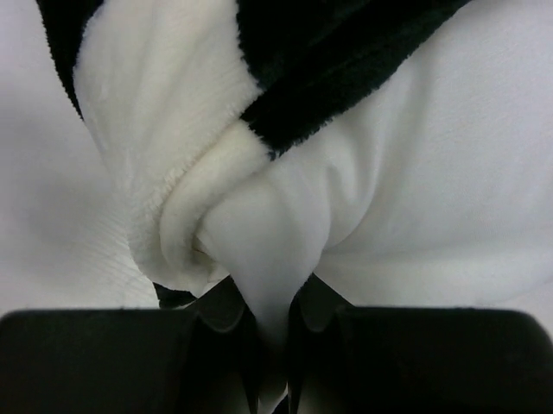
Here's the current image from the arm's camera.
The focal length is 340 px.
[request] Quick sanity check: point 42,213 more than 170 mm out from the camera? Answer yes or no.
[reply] yes
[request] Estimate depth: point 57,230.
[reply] 248 mm
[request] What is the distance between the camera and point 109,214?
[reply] 249 mm
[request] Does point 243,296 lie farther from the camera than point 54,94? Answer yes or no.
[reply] no
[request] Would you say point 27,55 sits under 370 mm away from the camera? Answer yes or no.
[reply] yes
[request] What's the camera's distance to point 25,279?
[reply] 248 mm
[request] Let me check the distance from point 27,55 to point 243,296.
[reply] 262 mm
